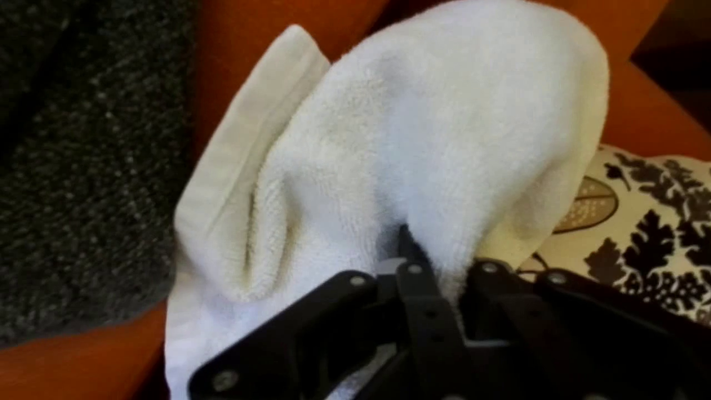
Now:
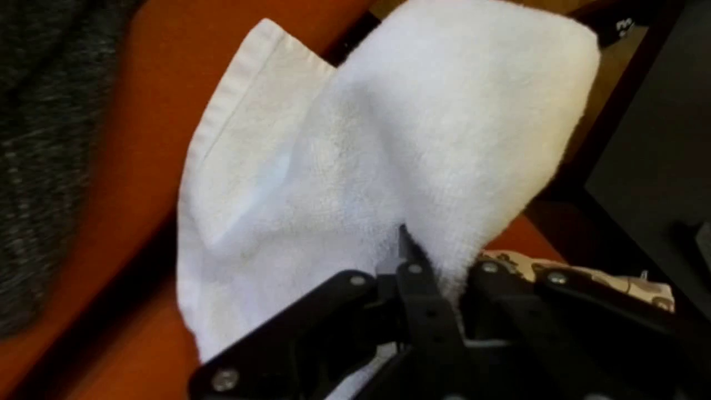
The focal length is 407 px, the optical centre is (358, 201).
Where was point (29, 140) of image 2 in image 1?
[118, 73]
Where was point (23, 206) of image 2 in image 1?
[128, 160]
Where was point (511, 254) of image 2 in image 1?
[678, 162]
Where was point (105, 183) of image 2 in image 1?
[213, 122]
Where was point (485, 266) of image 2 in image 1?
on the gripper
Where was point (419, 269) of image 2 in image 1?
on the gripper
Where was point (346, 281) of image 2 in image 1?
on the gripper
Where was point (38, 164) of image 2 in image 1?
[134, 104]
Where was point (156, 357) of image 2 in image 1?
hidden
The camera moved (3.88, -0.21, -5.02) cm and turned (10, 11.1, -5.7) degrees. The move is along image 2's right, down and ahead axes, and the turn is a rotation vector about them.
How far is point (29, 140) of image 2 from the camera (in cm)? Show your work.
Same point in image 1: (118, 73)
Lens distortion: small
With the camera's turn undone = (118, 73) rotated by (-10, -11.1, 5.7) degrees = (25, 106)
Disparity in y = 106 - 140 = -34 px
Pixels from centre = 106 - 201 = -95 px
Depth = (focal length · move down - pixels from centre · move ahead) / disparity = (407 · (-0.21) - (-95) · (-5.02)) / (-34) = (-85.47 - 476.9) / (-34) = -562.37 / (-34) = 16.5 cm
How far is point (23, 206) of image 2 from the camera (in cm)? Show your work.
Same point in image 1: (128, 160)
Lens distortion: small
With the camera's turn undone = (128, 160) rotated by (-10, -11.1, 5.7) degrees = (15, 201)
Disparity in x = 15 - 23 = -8 px, too small to triangulate
Depth by eye ≈ 16.9 cm
